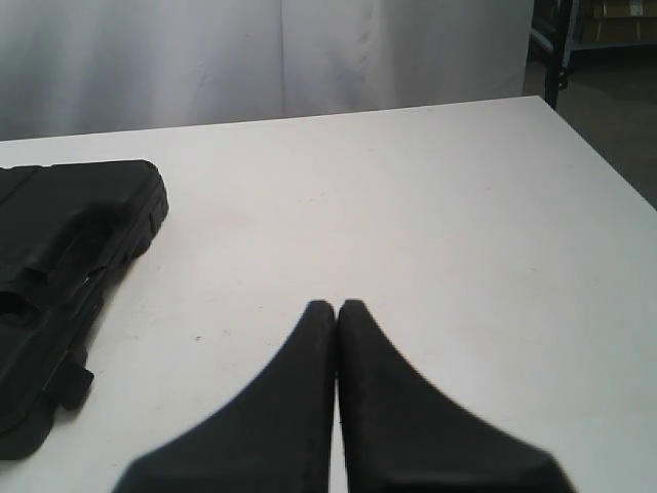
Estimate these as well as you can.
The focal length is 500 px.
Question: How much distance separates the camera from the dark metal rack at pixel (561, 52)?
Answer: 84.9 centimeters.

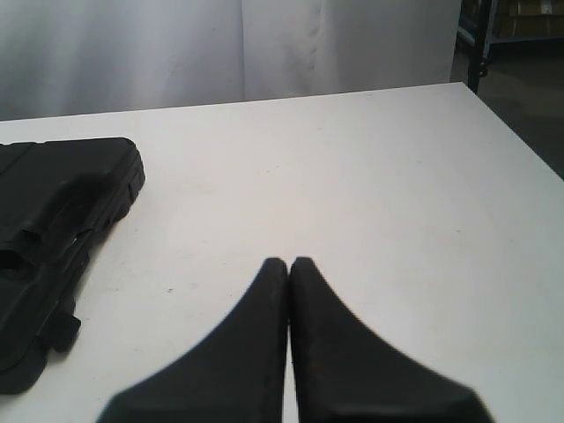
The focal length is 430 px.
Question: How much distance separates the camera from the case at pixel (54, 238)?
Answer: 35.2 centimeters.

